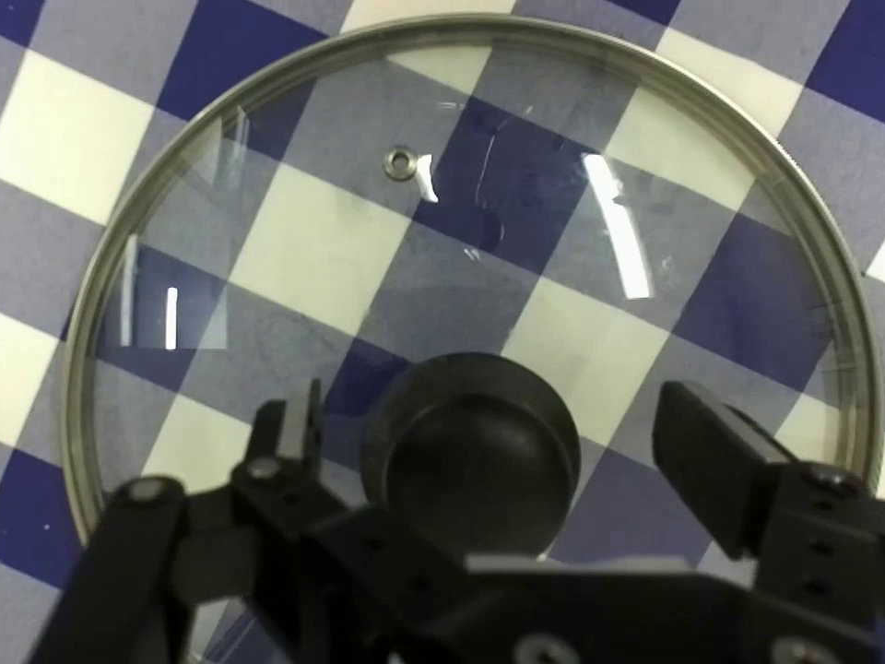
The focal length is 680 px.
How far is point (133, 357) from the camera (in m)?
0.221
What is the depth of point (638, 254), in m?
0.208
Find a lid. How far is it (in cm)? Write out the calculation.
Location: (360, 267)
Edges: (93, 263), (864, 309)
Span in the image = √((864 − 93)² + (309 − 263)²) = 772 px
True span ≈ 23.8 cm
Distance = focal length × true span ÷ span in the image = 680 × 23.8 ÷ 772 = 21.0 cm
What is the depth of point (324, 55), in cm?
20.6
